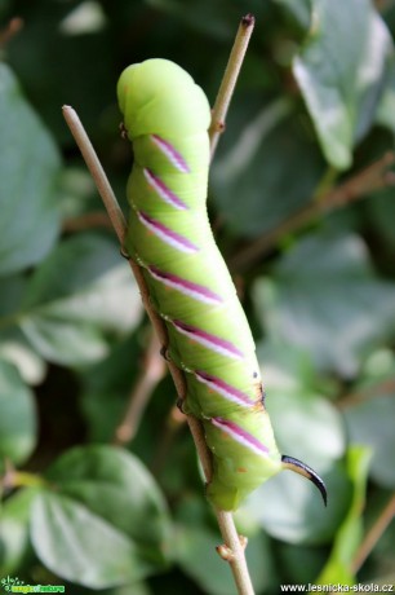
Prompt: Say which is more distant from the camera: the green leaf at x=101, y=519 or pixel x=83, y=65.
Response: Pixel x=83, y=65 is the farther one.

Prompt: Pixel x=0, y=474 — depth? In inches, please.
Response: 9.6 in.

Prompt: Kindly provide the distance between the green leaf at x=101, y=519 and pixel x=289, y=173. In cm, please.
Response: The distance is about 10.1 cm.

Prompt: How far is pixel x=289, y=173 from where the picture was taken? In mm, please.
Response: Maybe 299 mm.

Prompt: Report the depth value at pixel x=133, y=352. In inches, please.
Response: Roughly 11.7 in.

